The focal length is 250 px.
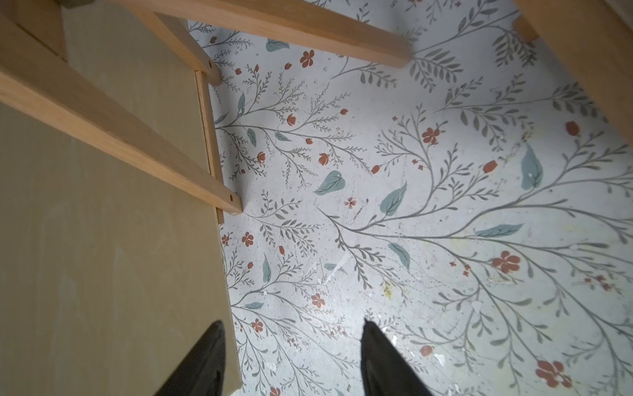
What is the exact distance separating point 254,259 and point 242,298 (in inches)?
1.96

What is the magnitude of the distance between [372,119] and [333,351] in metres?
0.217

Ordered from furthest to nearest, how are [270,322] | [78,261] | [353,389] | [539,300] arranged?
[270,322], [353,389], [539,300], [78,261]

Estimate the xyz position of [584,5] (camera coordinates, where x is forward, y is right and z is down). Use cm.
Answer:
(14.0, 13.8, -9.3)

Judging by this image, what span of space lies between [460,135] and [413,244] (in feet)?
0.302

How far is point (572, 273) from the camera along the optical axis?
0.617 feet

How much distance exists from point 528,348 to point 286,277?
0.673ft

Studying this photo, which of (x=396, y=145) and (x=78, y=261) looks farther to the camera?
(x=396, y=145)

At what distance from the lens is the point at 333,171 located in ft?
0.825

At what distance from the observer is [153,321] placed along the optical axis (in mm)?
181

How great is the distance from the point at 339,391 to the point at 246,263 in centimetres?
15.7

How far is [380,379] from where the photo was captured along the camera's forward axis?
8.0cm

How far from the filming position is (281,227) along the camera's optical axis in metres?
0.275

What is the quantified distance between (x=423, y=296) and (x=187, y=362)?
0.673ft

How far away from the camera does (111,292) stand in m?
0.158

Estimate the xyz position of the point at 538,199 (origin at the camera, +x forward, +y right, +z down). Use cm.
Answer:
(19.4, 15.9, 0.1)

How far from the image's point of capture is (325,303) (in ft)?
0.847

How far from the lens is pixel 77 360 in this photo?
138 millimetres

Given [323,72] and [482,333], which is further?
[323,72]

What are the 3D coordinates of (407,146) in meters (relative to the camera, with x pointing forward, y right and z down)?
(0.226, 0.079, -0.042)

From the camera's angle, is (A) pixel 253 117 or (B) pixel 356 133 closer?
(B) pixel 356 133

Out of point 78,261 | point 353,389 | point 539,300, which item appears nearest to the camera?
point 78,261

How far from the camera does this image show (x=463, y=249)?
212mm
